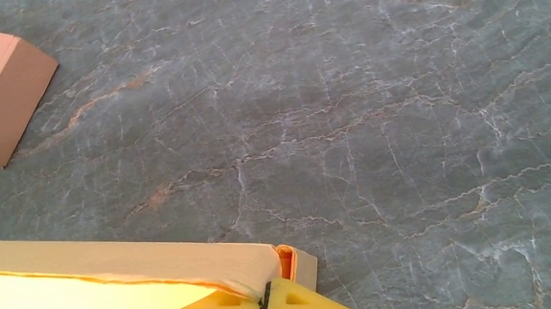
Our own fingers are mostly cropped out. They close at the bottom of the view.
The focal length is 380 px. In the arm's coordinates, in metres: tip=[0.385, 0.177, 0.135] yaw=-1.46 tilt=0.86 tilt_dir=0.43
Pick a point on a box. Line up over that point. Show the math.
Box: at (5, 74)
Where the gripper would land: (345, 298)
Offset right in the image ≈ -0.243 m
Offset up in the image ≈ 0.163 m
Image right, in the arm's axes = (cos(yaw), sin(yaw)) = (cos(-1.46), sin(-1.46)) = (0.111, -0.994)
Image up, in the arm's axes = (-sin(yaw), cos(yaw)) = (0.994, 0.111)
Move = offset right × image right + offset up × image up = -0.243 × (0.111, -0.994) + 0.163 × (0.994, 0.111) = (0.135, 0.260) m
New position = tip + move = (0.385, 0.177) + (0.135, 0.260) = (0.520, 0.437) m
Distance to move = √(0.135² + 0.260²) = 0.293 m
Lined up before the move (within 0.02 m)? 0.293 ≥ 0.02, so no
